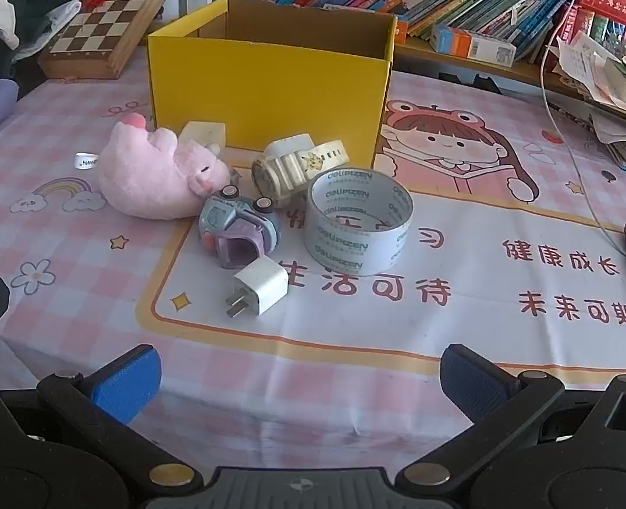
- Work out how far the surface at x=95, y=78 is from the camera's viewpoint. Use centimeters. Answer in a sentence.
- The depth of the surface at x=95, y=78 is 55.4 centimeters.
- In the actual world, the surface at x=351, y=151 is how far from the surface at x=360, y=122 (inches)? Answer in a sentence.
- A straight line from the surface at x=351, y=151 to the surface at x=360, y=122 would be 1.3 inches long.
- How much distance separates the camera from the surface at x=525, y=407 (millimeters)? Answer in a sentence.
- The estimated depth of the surface at x=525, y=407 from the camera is 74 millimeters.
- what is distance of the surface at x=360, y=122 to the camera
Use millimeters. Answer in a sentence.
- The surface at x=360, y=122 has a depth from the camera of 386 millimeters.
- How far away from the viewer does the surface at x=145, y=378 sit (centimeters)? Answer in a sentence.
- The camera is separated from the surface at x=145, y=378 by 11.5 centimeters.
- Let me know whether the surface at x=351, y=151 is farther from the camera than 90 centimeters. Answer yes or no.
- no
